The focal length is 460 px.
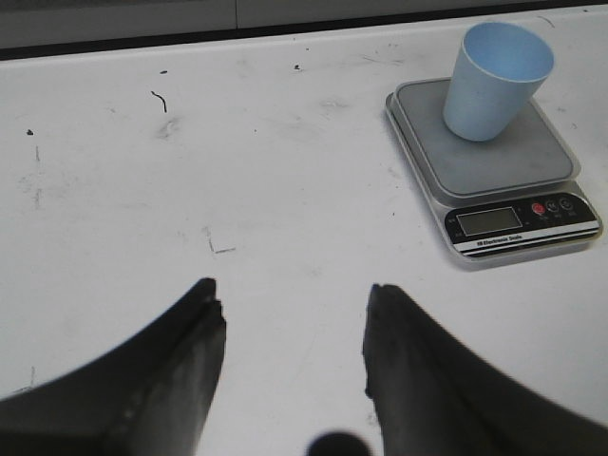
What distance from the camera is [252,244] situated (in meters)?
0.398

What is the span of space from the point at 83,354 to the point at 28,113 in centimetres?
26.0

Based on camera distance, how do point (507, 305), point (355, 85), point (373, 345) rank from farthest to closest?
point (355, 85) → point (507, 305) → point (373, 345)

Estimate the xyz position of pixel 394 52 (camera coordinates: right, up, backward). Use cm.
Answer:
(10.8, 18.5, -56.1)

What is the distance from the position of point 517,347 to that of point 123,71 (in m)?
0.463

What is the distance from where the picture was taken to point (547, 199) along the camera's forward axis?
1.386 feet

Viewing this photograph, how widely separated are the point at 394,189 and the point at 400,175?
19mm

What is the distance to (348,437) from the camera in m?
0.320

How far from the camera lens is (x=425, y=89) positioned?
46.8 centimetres

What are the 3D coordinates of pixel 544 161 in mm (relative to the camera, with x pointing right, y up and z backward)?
(219, 41, -429)

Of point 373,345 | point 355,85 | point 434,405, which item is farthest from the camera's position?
point 355,85

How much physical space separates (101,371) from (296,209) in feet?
1.145

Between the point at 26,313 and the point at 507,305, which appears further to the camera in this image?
the point at 507,305

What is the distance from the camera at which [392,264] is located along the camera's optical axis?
0.397m

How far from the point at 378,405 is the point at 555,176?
1.249ft

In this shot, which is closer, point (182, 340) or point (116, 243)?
point (182, 340)

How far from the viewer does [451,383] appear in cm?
7.6

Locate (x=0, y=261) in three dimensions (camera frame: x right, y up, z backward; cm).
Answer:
(-24.1, -4.4, -37.3)

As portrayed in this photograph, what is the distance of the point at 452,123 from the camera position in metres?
0.428

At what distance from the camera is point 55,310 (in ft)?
1.161

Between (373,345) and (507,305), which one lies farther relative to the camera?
(507,305)

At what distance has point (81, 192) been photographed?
415 millimetres

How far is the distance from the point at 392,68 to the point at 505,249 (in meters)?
0.257
